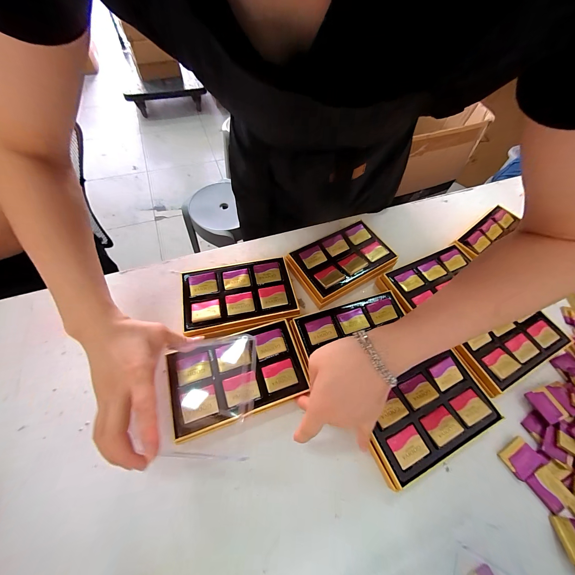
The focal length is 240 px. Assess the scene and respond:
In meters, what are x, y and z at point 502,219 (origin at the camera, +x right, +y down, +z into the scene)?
(0.430, -0.136, 0.486)

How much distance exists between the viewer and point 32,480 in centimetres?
26.6

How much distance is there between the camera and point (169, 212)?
152.1 cm

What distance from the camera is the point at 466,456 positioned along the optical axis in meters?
0.302

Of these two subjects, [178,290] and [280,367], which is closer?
[280,367]

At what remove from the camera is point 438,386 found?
315 millimetres

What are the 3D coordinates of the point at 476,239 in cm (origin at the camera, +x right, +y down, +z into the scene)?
(35.2, -9.0, 45.3)

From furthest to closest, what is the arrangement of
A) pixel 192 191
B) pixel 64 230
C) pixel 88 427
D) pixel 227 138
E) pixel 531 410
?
pixel 192 191, pixel 227 138, pixel 531 410, pixel 88 427, pixel 64 230

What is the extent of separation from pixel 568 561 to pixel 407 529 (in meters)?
0.172

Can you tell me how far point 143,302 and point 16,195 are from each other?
0.612 feet

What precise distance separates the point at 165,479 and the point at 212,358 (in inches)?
5.39

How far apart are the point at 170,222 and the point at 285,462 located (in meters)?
1.538

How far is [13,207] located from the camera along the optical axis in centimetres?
25.5

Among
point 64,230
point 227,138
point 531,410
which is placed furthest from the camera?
point 227,138

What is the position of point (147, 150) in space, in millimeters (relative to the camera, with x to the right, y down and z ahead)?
(-1051, -1027, 1831)

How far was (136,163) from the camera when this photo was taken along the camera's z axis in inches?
68.25

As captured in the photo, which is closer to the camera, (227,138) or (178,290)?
(178,290)

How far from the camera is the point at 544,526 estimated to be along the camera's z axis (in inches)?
10.77

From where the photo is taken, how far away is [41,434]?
0.286 m

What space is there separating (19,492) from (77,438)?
0.212 feet

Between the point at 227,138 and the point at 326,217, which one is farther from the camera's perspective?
the point at 227,138

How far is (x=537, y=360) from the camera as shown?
0.345 meters

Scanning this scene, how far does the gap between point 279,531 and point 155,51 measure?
2945mm
